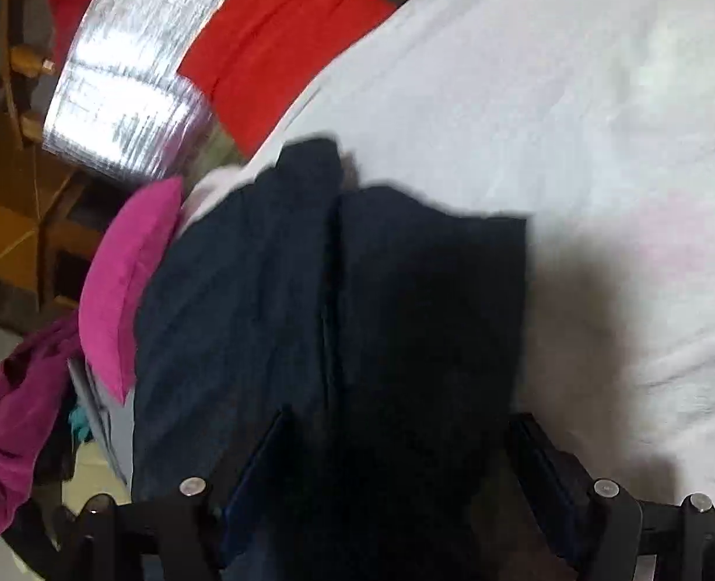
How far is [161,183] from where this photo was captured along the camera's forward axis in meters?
0.50

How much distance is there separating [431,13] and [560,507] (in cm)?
41.2

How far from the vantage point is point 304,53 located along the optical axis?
49.1cm

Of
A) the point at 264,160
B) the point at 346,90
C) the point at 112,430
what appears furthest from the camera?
the point at 112,430

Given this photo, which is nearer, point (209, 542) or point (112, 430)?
point (209, 542)

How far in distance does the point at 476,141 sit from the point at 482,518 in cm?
16.9

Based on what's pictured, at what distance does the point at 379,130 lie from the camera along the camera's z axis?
24.8cm

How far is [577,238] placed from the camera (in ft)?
0.36

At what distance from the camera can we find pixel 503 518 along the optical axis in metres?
0.09

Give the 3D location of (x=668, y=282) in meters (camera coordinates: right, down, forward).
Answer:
(0.094, -0.005, 0.079)

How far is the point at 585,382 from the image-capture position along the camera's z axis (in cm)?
9.2

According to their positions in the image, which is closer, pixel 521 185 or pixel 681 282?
pixel 681 282

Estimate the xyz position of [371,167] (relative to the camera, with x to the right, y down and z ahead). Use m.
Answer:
(0.008, -0.084, 0.234)

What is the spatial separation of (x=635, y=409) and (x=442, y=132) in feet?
0.56

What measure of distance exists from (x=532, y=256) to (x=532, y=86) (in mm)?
101

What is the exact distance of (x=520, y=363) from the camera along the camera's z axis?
0.11 meters

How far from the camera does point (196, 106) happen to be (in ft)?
2.47

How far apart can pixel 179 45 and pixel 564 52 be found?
829 mm

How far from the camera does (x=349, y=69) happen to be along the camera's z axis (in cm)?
37.9

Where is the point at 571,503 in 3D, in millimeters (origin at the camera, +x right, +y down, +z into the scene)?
(47, 47, 59)

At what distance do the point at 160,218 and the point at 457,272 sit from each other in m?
0.51

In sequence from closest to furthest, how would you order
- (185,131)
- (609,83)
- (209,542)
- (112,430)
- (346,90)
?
(209,542), (609,83), (346,90), (112,430), (185,131)

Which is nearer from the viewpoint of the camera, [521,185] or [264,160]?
[521,185]
